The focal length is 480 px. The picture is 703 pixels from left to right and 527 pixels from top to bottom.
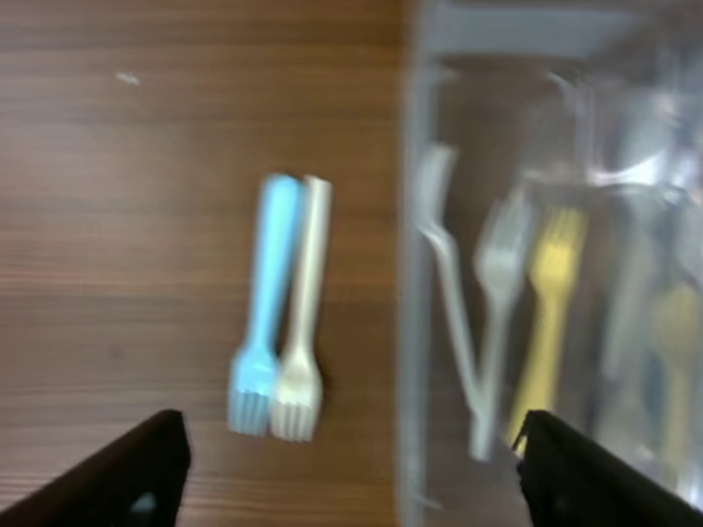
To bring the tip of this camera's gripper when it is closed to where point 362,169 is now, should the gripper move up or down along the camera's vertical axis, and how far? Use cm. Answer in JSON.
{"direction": "up", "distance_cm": 9.1}

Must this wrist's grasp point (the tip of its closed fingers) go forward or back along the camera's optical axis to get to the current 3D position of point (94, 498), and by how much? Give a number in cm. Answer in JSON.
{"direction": "back", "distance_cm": 3.3}

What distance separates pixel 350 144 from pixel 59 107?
17.0 cm

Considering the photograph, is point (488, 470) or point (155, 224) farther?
point (488, 470)

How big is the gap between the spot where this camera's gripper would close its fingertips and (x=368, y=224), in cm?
20.5

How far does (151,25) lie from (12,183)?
4.87 inches

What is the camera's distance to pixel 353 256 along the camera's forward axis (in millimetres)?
294

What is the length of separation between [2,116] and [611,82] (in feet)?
1.187

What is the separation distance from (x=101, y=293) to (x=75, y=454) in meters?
0.107

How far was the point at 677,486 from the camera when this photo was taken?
12.73 inches

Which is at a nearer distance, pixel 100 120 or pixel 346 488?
pixel 100 120

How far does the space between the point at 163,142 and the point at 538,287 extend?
9.70 inches

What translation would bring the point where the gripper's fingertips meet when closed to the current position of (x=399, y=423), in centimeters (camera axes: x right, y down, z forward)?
(3.1, 7.1, 21.4)

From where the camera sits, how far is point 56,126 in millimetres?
277

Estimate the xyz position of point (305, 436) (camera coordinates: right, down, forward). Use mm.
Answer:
(-30, 112, 307)

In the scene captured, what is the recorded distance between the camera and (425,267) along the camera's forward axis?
0.296m

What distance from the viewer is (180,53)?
275 millimetres

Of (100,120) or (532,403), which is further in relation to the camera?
(532,403)

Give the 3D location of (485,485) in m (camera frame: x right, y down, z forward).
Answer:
(0.090, 0.150, 0.317)

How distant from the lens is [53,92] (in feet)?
0.902

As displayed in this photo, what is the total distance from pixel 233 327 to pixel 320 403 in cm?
7.3

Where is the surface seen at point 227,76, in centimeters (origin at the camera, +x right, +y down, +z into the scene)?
(-7.2, -10.9, 27.8)

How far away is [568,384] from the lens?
310 mm

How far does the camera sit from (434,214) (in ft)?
0.958

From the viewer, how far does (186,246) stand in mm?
289
